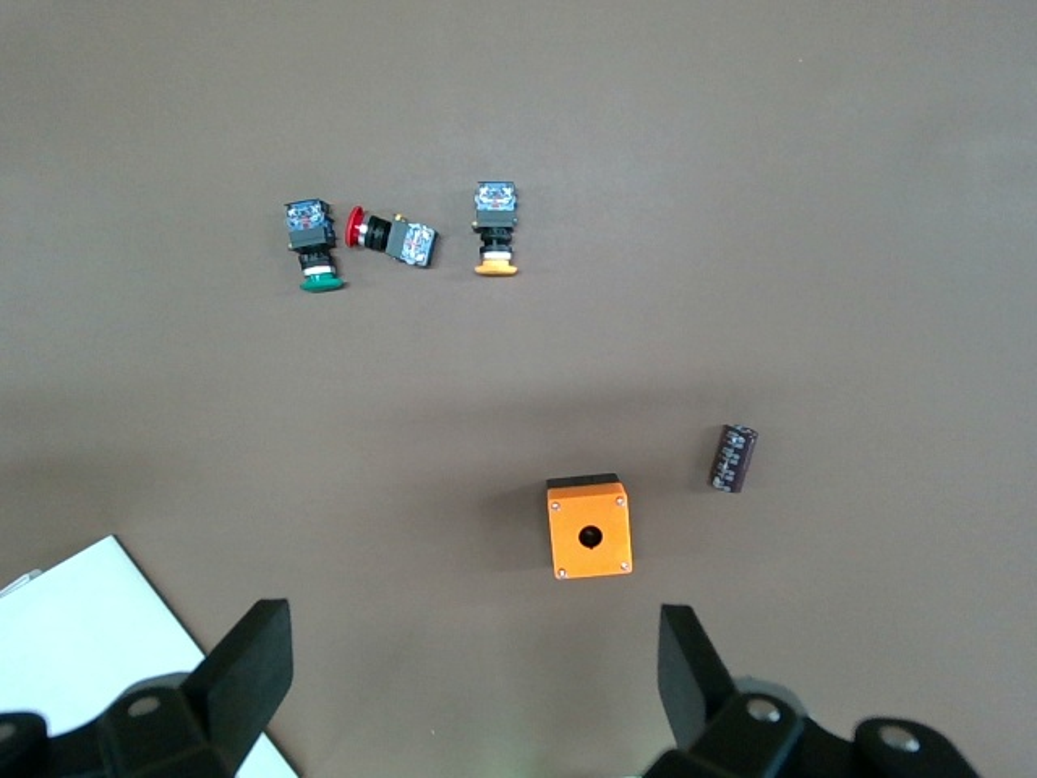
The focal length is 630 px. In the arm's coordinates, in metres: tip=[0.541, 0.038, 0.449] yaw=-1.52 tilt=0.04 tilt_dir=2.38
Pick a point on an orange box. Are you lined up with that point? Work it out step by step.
Orange box: at (588, 506)
Where the gripper would land: (519, 387)
Error right in the image: about 0.063 m
Error up in the image: about -0.102 m
Image right, in the arm's axes = (cos(yaw), sin(yaw)) = (cos(-1.52), sin(-1.52)) = (0.051, -0.999)
Image up, in the arm's axes = (-sin(yaw), cos(yaw)) = (0.999, 0.051)
Move = error right * image right + error up * image up = 0.063 * (0.051, -0.999) + (-0.102) * (0.999, 0.051) = (-0.099, -0.068) m
Target = tip + move = (0.541, 0.038) + (-0.099, -0.068) = (0.442, -0.030) m
Distance to move = sqrt((-0.099)^2 + (-0.068)^2) = 0.120 m
Lined up (within 0.02 m)? 0.120 >= 0.02, so no
